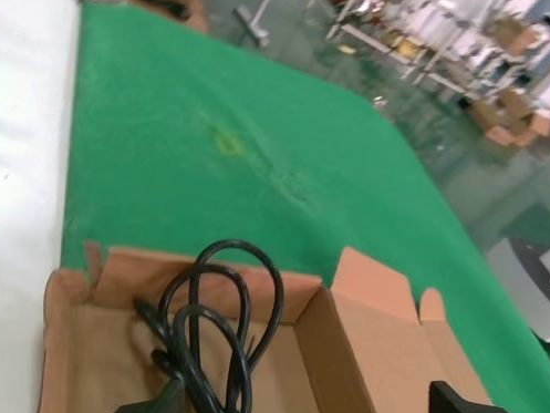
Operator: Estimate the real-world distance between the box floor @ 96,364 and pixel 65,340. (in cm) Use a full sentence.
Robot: The vector from the box floor @ 96,364 to pixel 65,340 has a length of 3.0 centimetres.
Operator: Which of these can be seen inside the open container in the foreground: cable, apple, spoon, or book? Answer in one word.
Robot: Cable
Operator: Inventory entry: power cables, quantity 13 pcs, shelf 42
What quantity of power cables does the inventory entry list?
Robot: The entry lists 13 pcs of power cables.
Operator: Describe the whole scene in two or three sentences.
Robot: An open cardboard box with a looped black cable inside sits on a green surface, with a white surface along the left side. In the blurry background there is a shiny greenish floor with cardboard boxes and assorted clutter. Dark parts, probably of a gripper, show at the bottom edge.
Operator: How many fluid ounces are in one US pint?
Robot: There are 16 US fluid ounces in one US pint.
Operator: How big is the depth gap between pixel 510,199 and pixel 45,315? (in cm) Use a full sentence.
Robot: From the viewpoint, pixel 510,199 is farther than pixel 45,315 by approximately 325.0 centimetres.
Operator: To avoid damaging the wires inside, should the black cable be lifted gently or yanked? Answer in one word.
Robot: Gently
